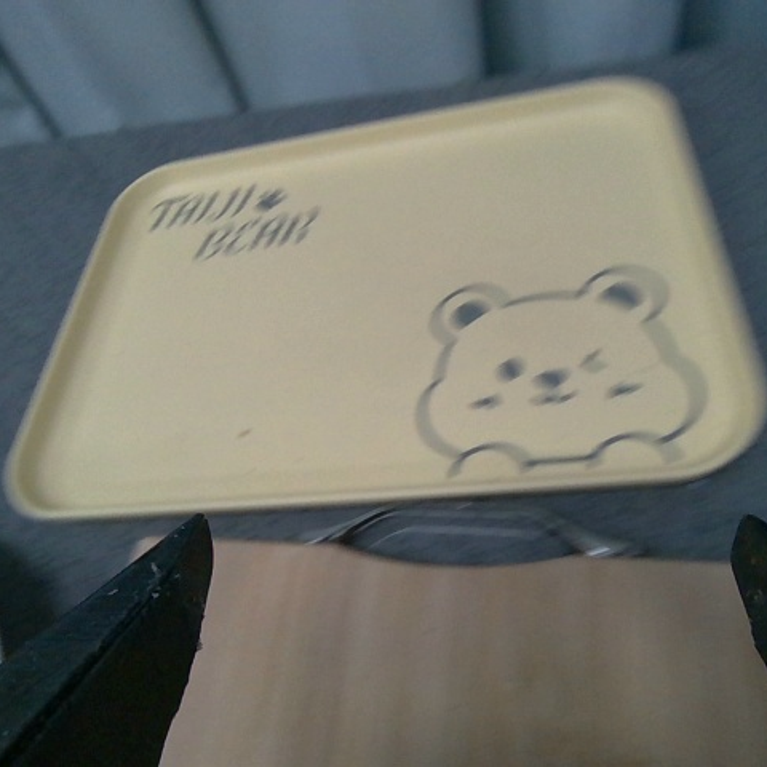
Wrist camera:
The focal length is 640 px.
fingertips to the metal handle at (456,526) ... 12.3 cm
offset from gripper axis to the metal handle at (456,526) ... 0.9 cm right and 8.1 cm down
